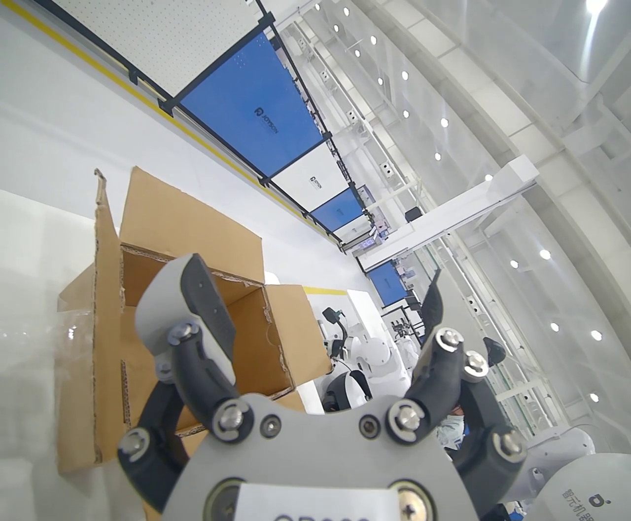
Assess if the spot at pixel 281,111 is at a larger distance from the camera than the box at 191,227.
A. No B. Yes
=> B
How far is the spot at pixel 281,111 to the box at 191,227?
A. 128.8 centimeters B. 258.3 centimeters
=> B
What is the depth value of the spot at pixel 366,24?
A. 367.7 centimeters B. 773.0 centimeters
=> B
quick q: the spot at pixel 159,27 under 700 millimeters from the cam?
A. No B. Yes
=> A
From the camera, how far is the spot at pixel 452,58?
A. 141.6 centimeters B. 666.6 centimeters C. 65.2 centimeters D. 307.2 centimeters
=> B
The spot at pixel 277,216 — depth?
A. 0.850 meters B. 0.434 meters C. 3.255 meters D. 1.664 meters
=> C
